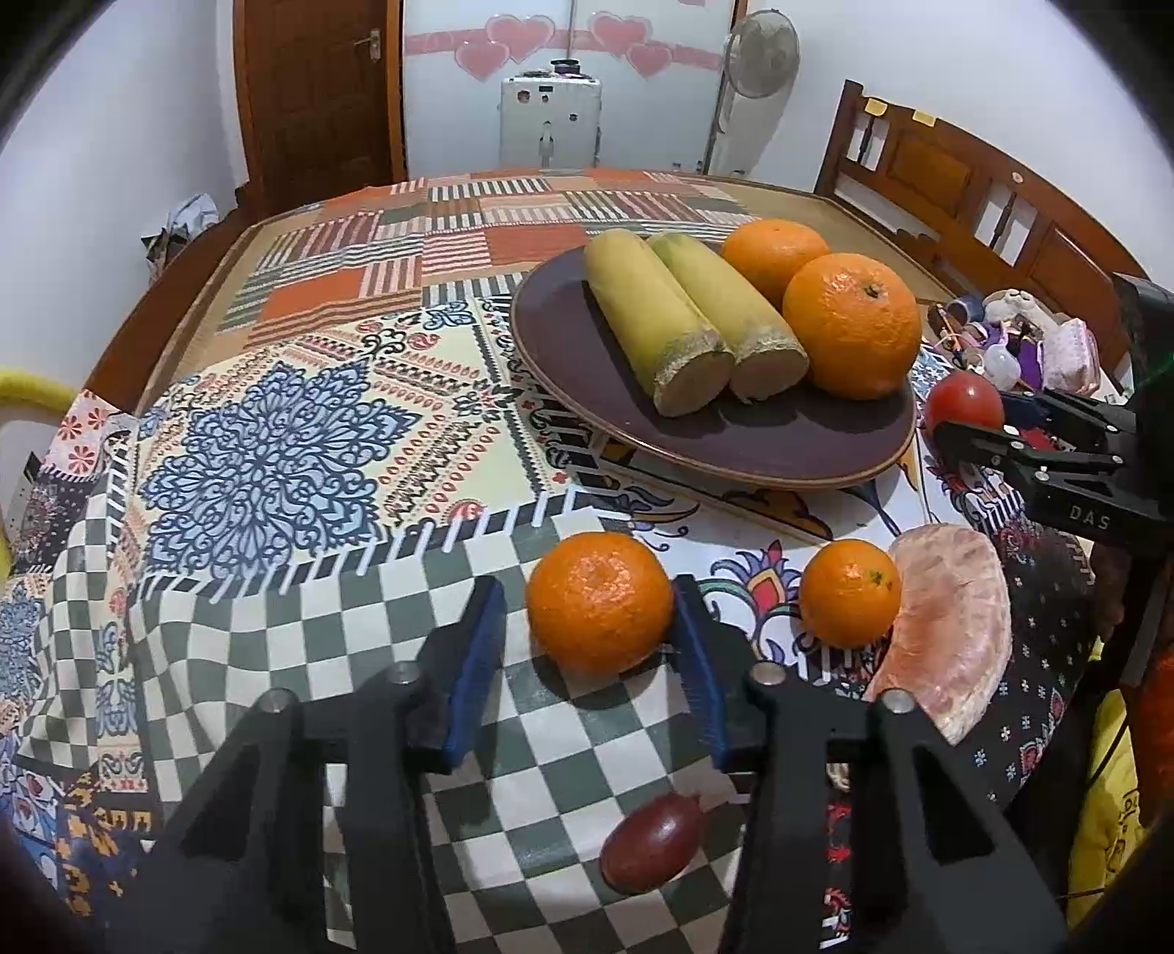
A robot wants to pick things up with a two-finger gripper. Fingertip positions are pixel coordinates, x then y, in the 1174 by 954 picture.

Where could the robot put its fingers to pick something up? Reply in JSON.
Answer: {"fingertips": [[819, 545], [852, 674]]}

